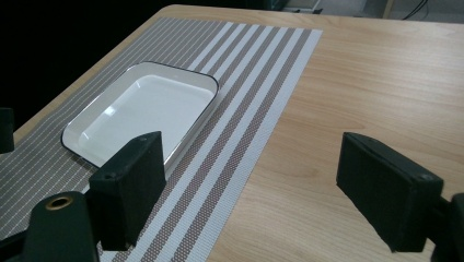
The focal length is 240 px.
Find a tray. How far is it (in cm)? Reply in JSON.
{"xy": [145, 111], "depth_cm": 29.0}
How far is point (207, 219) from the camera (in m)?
0.195
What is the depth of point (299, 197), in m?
0.192
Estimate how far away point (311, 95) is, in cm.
25.4
